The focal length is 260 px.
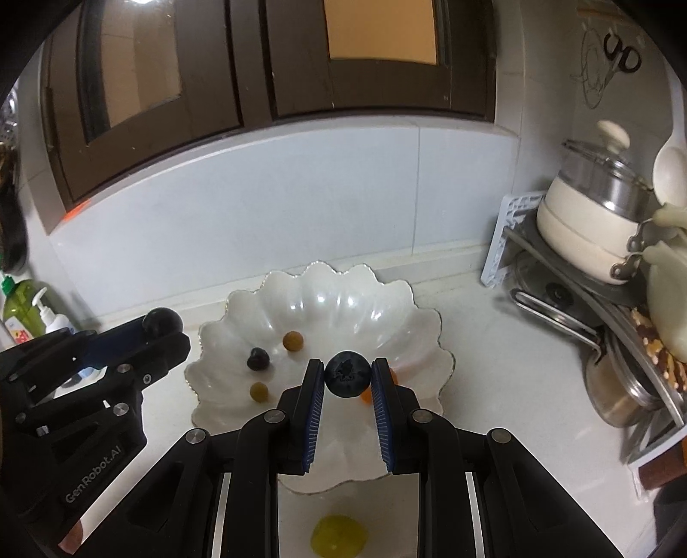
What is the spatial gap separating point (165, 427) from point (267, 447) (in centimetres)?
31.8

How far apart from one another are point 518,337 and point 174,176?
0.511m

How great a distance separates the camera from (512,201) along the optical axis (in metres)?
0.293

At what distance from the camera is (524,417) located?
243 millimetres

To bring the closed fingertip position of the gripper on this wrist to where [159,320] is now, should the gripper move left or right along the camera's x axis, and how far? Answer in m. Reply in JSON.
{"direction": "left", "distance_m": 0.107}

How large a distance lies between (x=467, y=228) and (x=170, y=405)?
0.528m

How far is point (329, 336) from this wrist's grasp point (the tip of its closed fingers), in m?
0.224

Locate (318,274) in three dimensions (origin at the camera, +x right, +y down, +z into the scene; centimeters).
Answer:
(-4.0, -2.9, 36.3)

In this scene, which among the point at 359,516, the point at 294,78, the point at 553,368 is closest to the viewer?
the point at 359,516

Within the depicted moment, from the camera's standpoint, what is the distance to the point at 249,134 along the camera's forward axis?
0.277m

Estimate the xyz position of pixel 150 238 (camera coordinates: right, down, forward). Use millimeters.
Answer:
(-272, -78, 284)

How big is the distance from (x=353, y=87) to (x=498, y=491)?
1.335 feet

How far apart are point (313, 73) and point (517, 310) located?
466 mm

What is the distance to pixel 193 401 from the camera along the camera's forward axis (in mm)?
288

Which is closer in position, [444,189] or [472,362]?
[472,362]

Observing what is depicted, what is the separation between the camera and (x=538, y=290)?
352 mm

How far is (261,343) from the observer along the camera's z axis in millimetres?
337

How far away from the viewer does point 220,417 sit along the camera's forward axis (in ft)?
0.757

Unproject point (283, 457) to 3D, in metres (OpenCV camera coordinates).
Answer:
(-0.019, 0.049, 0.067)

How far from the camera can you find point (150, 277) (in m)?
0.322

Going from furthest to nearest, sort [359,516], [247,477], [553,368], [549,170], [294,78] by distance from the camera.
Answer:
[549,170] → [553,368] → [294,78] → [359,516] → [247,477]

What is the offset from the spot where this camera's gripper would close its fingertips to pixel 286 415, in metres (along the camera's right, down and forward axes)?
(-0.021, 0.003, -0.049)

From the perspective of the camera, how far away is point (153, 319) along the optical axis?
0.398ft

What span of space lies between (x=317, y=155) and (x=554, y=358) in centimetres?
42.6

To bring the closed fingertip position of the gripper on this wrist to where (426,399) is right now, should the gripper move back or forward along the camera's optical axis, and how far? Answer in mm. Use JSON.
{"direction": "forward", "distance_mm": 106}

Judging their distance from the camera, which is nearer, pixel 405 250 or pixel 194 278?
pixel 194 278

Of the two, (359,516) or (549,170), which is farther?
(549,170)
